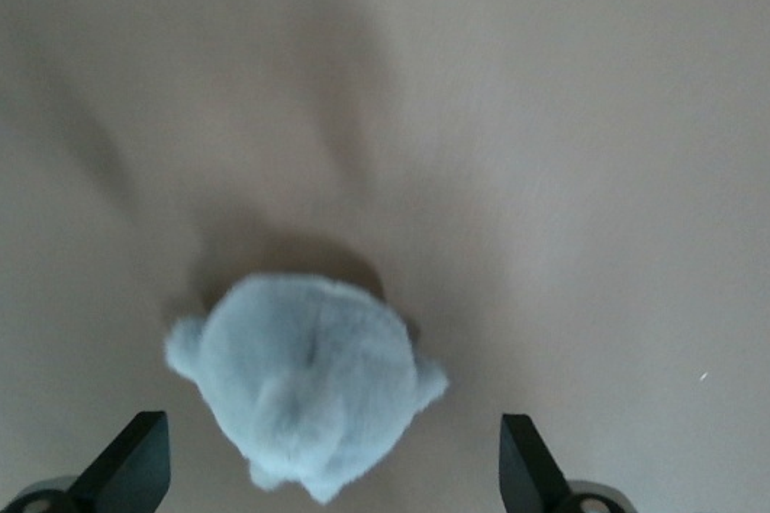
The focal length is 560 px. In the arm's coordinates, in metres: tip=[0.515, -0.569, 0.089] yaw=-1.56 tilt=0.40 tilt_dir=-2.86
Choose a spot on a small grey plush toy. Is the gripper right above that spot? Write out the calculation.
Small grey plush toy: pixel (305, 368)
Where the gripper would land: (324, 329)
Offset right in the image ≈ -0.008 m
Offset up in the image ≈ -0.009 m
Image right, in the arm's axes = (cos(yaw), sin(yaw)) = (cos(-1.56), sin(-1.56)) = (0.011, -1.000)
Image up, in the arm's axes = (-sin(yaw), cos(yaw)) = (1.000, 0.011)
Move = offset right × image right + offset up × image up = -0.008 × (0.011, -1.000) + (-0.009) × (1.000, 0.011) = (-0.009, 0.008) m
Goal = tip + move = (0.515, -0.569) + (-0.009, 0.008) = (0.506, -0.561) m
Distance to move = √((-0.009)² + 0.008²) = 0.012 m
Lined up (within 0.02 m)? 0.012 < 0.02, so yes
